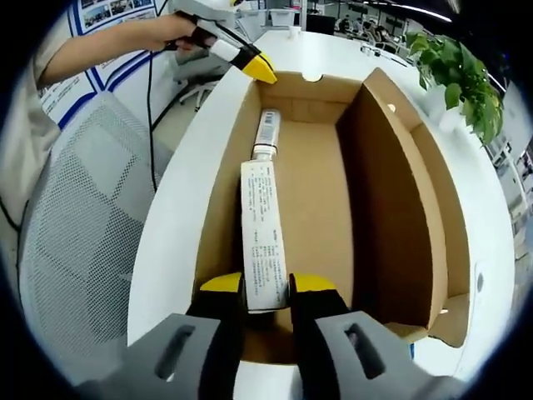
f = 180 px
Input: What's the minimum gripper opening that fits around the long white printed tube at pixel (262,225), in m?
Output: 0.027 m
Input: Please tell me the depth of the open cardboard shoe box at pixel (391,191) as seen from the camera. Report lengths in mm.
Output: 138 mm
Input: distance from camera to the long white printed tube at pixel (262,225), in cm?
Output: 12.2 cm
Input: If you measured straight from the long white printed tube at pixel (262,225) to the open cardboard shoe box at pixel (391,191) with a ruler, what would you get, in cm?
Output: 12.6 cm
